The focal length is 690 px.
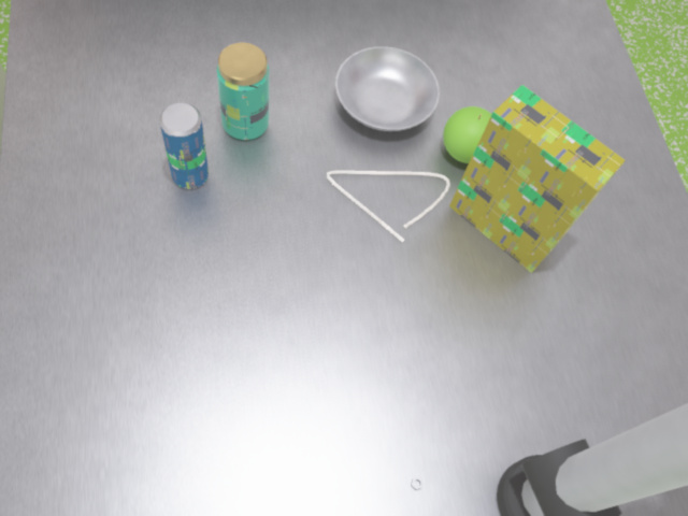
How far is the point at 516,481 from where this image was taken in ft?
2.691

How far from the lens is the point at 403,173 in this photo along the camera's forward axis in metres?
1.034

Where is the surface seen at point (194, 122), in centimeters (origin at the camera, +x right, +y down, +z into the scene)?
(-19.1, -17.3, 88.0)

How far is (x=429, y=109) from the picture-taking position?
106.6 centimetres

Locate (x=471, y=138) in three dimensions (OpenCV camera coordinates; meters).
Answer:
(0.183, -0.172, 0.996)

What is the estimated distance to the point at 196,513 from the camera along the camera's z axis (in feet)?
2.630

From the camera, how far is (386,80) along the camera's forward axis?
3.642ft

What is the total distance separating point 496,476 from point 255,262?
417mm

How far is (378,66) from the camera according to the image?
110.8 cm

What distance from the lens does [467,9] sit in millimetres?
1204

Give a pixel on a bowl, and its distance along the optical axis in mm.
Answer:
[387, 88], 1103 mm

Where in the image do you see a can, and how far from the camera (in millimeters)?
[185, 144], 891 millimeters

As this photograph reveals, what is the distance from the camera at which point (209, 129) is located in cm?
103.9

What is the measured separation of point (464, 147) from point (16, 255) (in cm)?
63.5

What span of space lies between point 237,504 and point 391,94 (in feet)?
2.139

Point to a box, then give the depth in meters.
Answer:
(531, 177), 0.852 meters

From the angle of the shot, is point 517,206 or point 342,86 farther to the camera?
point 342,86

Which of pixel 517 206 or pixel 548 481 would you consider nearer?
pixel 548 481

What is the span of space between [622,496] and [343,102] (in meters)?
0.669
